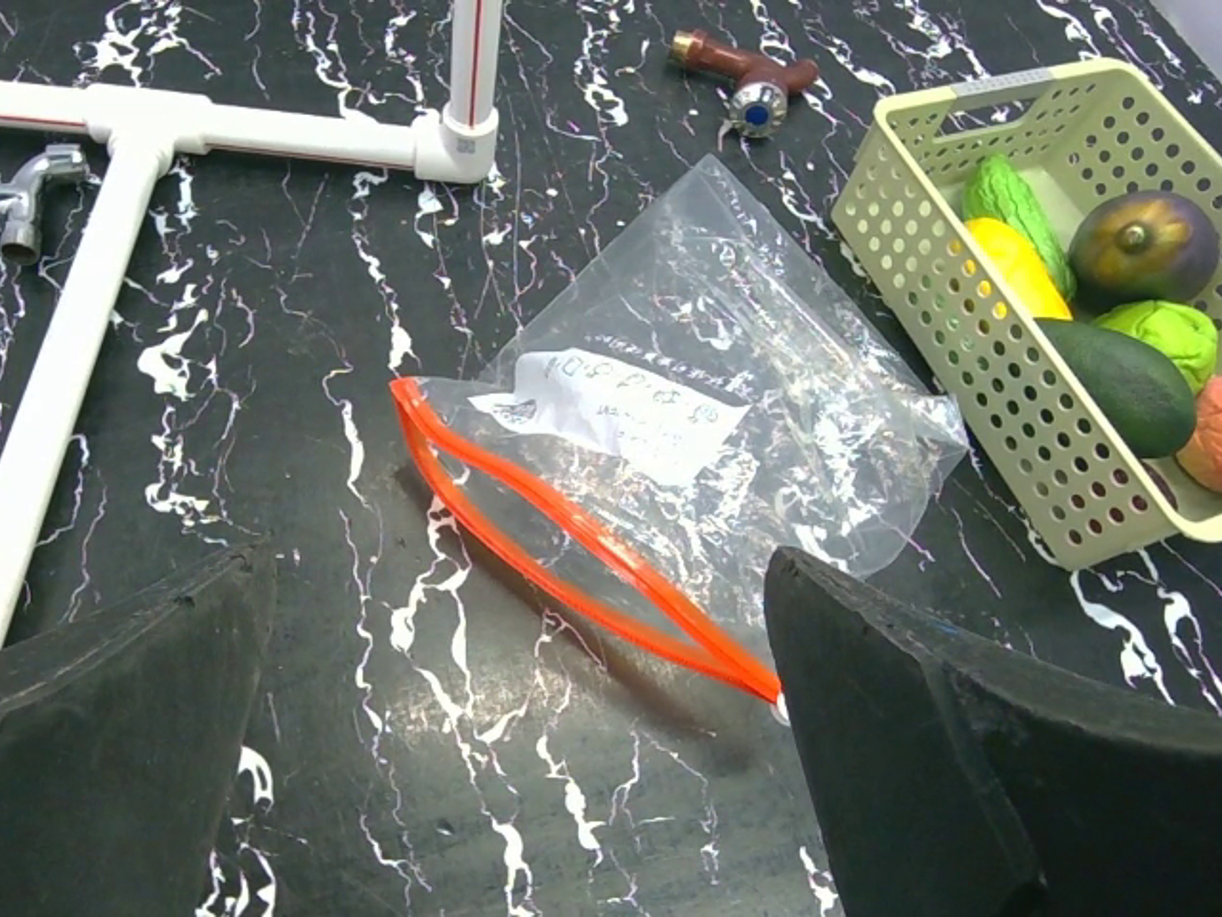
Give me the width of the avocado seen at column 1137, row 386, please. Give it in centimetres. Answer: around 3.8 cm
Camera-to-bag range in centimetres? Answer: around 35.2 cm
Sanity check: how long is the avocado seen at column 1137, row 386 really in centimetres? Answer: around 7.3 cm
